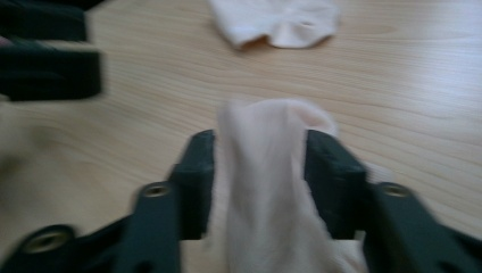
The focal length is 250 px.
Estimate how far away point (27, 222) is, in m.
0.152
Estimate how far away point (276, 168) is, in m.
0.131
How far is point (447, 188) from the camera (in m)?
0.120
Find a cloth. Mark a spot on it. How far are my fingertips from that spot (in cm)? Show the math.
Where the fingertips would meet: pixel (260, 150), depth: about 11.2 cm
Cloth: pixel (297, 22), depth: about 22.8 cm
Forward = object depth - fingertip depth = 22.8 - 11.2 = 11.6 cm
Right of the fingertips: about 4.4 cm
Down from the fingertips: about -11.2 cm
Straight-line distance = sqrt(forward^2 + right^2 + down^2) = sqrt(11.6^2 + 4.4^2 + (-11.2)^2) = 16.7 cm
